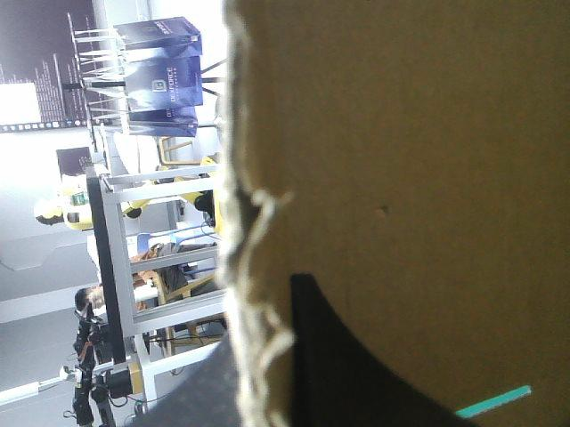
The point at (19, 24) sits 337 cm from the camera.
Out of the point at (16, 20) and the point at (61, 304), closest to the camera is the point at (16, 20).
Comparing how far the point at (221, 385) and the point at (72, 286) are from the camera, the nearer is the point at (221, 385).
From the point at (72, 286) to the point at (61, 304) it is 19 cm.
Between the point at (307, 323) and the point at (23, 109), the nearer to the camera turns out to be the point at (307, 323).
